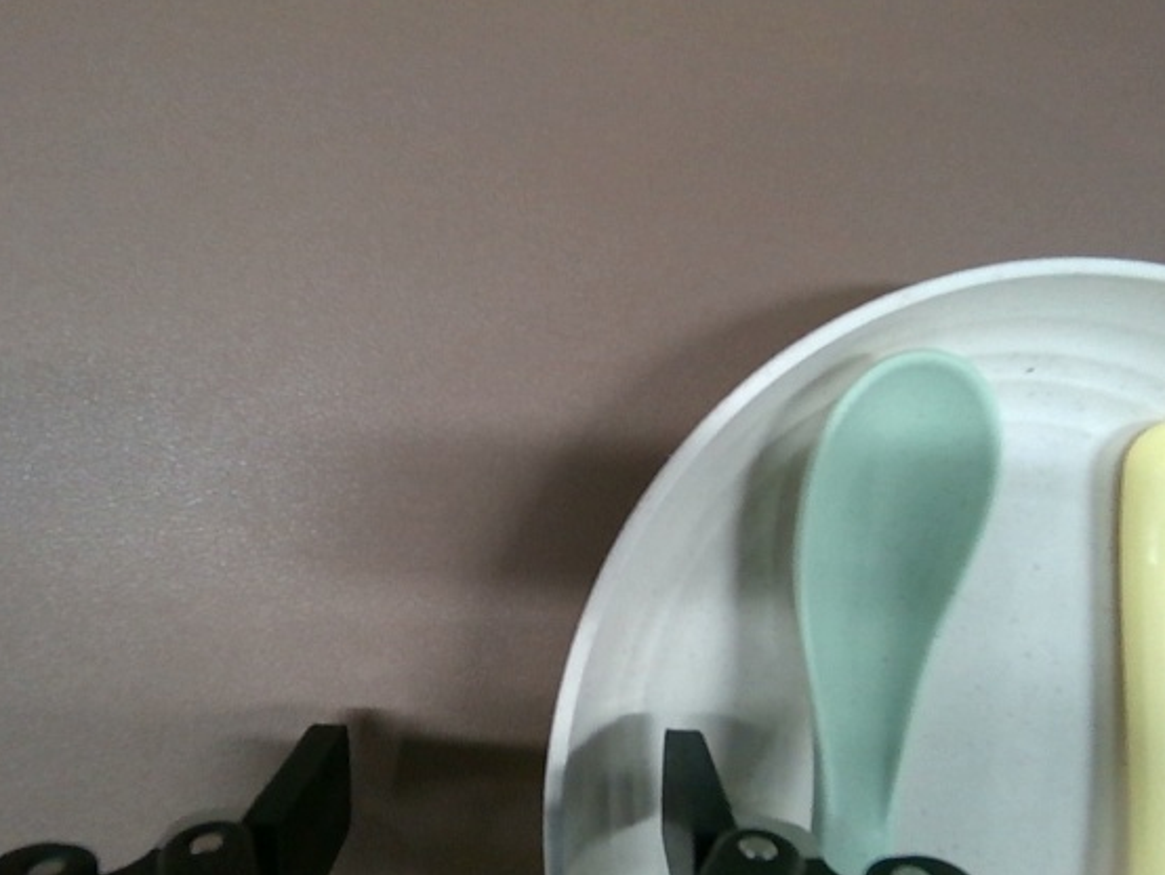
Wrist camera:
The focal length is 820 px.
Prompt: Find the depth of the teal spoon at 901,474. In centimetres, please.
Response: 15.7 centimetres

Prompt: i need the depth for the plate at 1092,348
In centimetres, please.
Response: 16.4 centimetres

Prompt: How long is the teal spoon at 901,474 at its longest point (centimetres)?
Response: 8.4 centimetres

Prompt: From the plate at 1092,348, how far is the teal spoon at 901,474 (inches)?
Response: 2.0 inches

